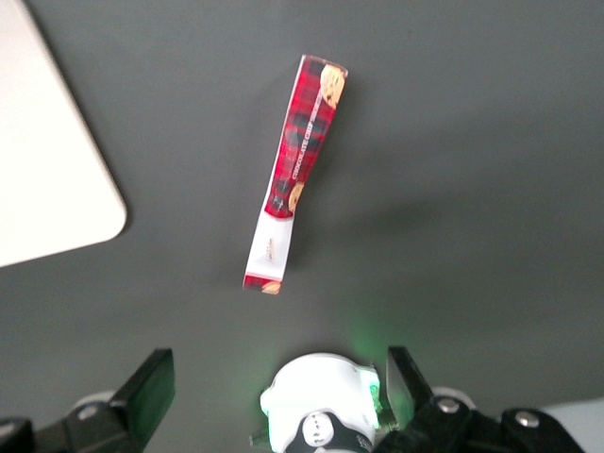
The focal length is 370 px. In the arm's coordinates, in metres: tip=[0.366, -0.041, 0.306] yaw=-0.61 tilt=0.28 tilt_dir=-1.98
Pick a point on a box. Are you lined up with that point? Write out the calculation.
Box: pixel (293, 175)
Spot straight below the gripper: (278, 186)
Error right in the picture ≈ 0.017 m
Error up in the picture ≈ 0.013 m
Picture right, in the arm's axes = (cos(yaw), sin(yaw)) = (cos(-0.61), sin(-0.61)) = (0.820, -0.573)
Picture up, in the arm's axes = (-sin(yaw), cos(yaw)) = (0.573, 0.820)
Move = error right · picture right + error up · picture up = 0.017 · (0.820, -0.573) + 0.013 · (0.573, 0.820) = (0.021, 0.001) m
Goal = tip + move = (0.366, -0.041) + (0.021, 0.001) = (0.387, -0.040) m
Distance to move = √(0.021² + 0.001²) = 0.021 m
Lined up (within 0.02 m)? 0.021 ≥ 0.02, so no
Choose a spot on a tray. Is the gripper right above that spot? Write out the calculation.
Tray: pixel (57, 179)
Spot straight below the gripper: (278, 186)
Error right in the picture ≈ -0.263 m
Error up in the picture ≈ -0.009 m
Picture right, in the arm's axes = (cos(yaw), sin(yaw)) = (cos(-0.61), sin(-0.61)) = (0.820, -0.573)
Picture up, in the arm's axes = (-sin(yaw), cos(yaw)) = (0.573, 0.820)
Move = error right · picture right + error up · picture up = -0.263 · (0.820, -0.573) + (-0.009) · (0.573, 0.820) = (-0.221, 0.143) m
Goal = tip + move = (0.366, -0.041) + (-0.221, 0.143) = (0.145, 0.102) m
Distance to move = √((-0.221)² + 0.143²) = 0.263 m
Lined up (within 0.02 m)? 0.263 ≥ 0.02, so no
